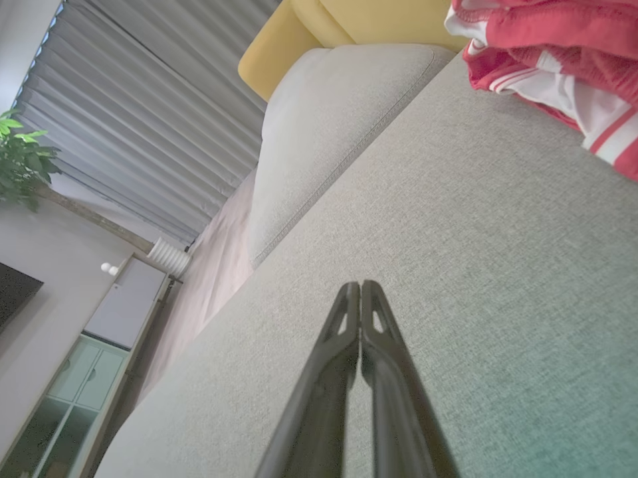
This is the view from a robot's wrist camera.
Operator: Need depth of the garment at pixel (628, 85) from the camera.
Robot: 4.5 in
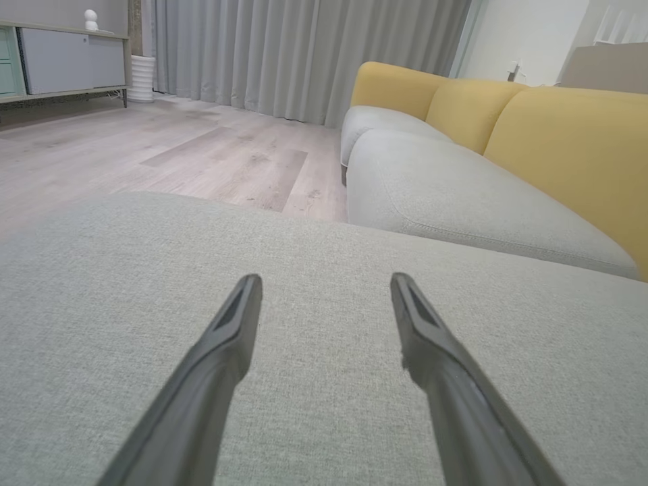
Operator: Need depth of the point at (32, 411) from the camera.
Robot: 6.3 in
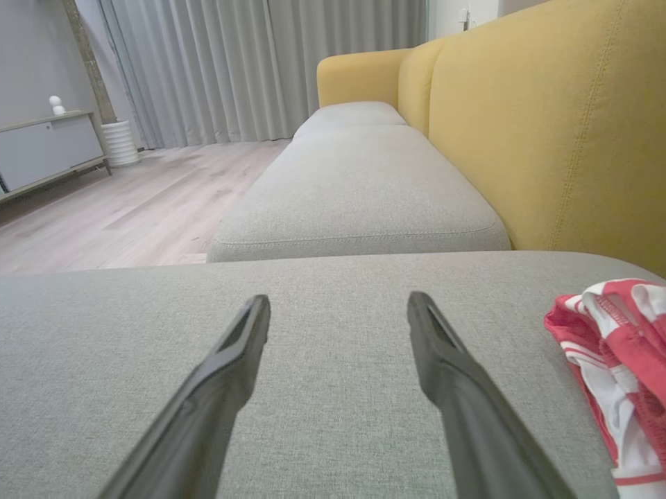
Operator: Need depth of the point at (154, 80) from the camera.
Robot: 140.2 in
